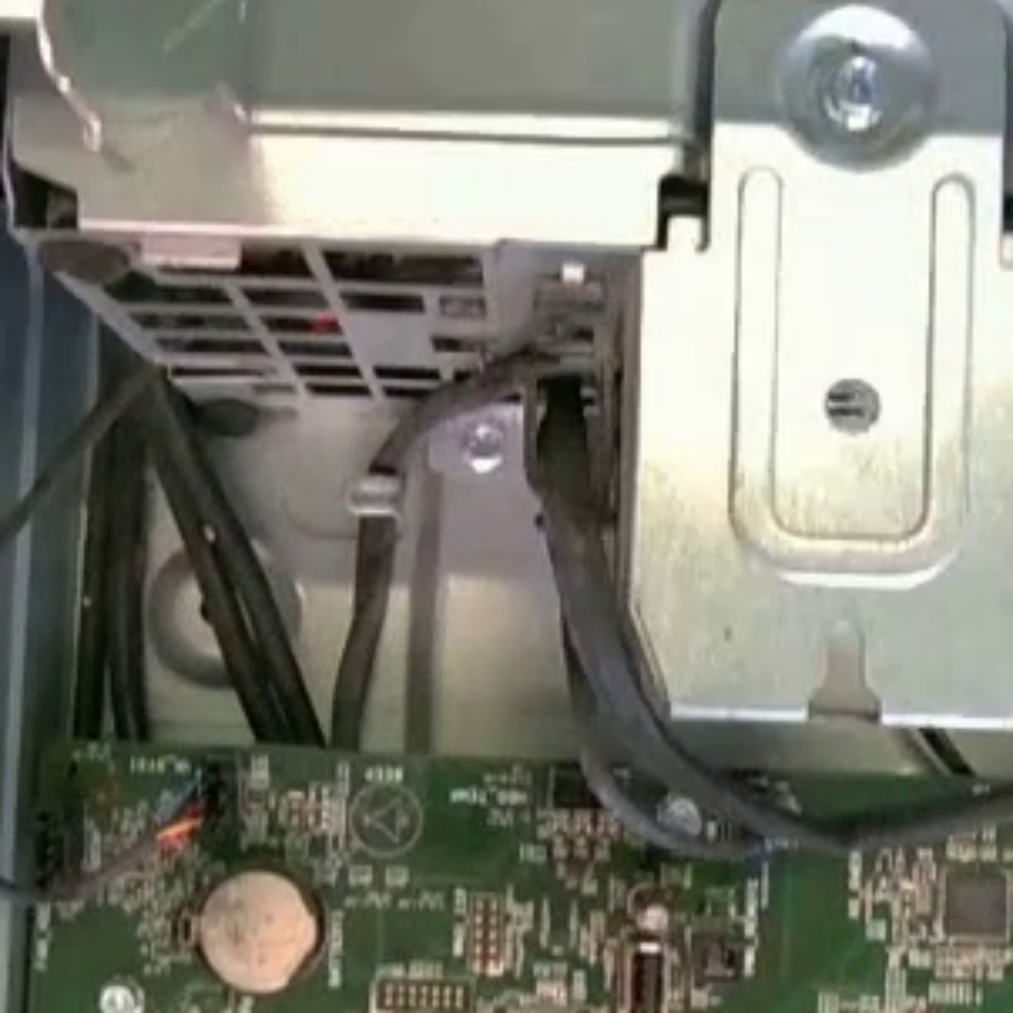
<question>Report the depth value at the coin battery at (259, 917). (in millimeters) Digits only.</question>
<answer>222</answer>
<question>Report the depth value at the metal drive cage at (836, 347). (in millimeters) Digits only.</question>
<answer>149</answer>
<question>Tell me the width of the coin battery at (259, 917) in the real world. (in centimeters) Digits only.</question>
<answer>2.0</answer>
